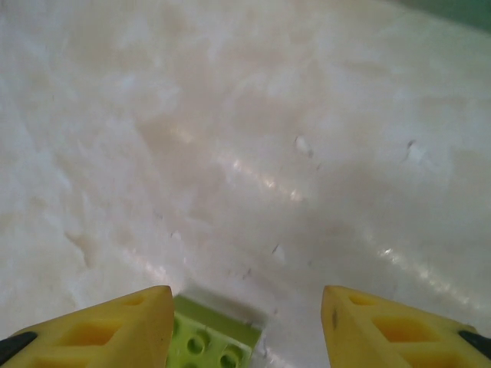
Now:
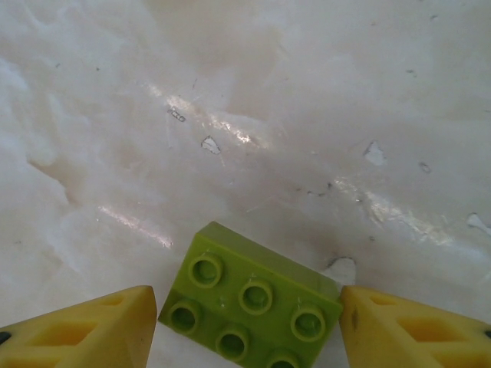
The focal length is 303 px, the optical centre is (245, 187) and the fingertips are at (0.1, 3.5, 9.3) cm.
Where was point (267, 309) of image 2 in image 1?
[202, 353]
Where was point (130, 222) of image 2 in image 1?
[122, 283]
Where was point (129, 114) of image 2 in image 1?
[129, 211]
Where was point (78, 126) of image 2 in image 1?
[98, 215]
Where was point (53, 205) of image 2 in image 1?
[75, 264]
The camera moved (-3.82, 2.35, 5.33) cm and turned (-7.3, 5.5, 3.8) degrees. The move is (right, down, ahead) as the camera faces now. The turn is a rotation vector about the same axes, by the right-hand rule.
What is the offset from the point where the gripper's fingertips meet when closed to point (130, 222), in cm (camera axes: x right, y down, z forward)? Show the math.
Same point in image 1: (122, 283)
Lens distortion: small
Corrected for the turn = (122, 283) rotated by (7.3, -5.5, -3.8) degrees = (97, 254)
Disparity in x = 97 - 130 = -33 px
Pixels from centre = 97 - 245 = -148 px
Depth = (focal length × move right - pixels from centre × move ahead) / disparity = (303 × (-3.82) - (-148) × 5.33) / (-33) = (-1157.46 - (-788.84)) / (-33) = -368.62 / (-33) = 11.2 cm
Right of the camera = (x - centre x) × depth / focal length = (130 - 245) × 11.2 / 303 = -4.3 cm
Down from the camera = (y - centre y) × depth / focal length = (222 - 187) × 11.2 / 303 = 1.3 cm
Offset = (right, down, depth) - fingertips = (-4.3, 1.3, 11.2) - (0.1, 3.5, 9.3) = (-4.4, -2.2, 1.9) cm
Would closing now pinch that exact spot? no
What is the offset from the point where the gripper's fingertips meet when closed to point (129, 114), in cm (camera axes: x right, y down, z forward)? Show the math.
Same point in image 1: (129, 211)
Lens distortion: small
Corrected for the turn = (129, 211) rotated by (7.3, -5.5, -3.8) degrees = (95, 181)
Disparity in y = 181 - 114 = 67 px
Pixels from centre = 181 - 187 = -6 px
Depth = (focal length × move down - pixels from centre × move ahead) / disparity = (303 × 2.35 - (-6) × 5.33) / 67 = (712.05 - (-31.98)) / 67 = 744.03 / 67 = 11.1 cm
Right of the camera = (x - centre x) × depth / focal length = (129 - 245) × 11.1 / 303 = -4.2 cm
Down from the camera = (y - centre y) × depth / focal length = (114 - 187) × 11.1 / 303 = -2.7 cm
Offset = (right, down, depth) - fingertips = (-4.2, -2.7, 11.1) - (0.1, 3.5, 9.3) = (-4.3, -6.2, 1.8) cm
Would closing now pinch that exact spot? no
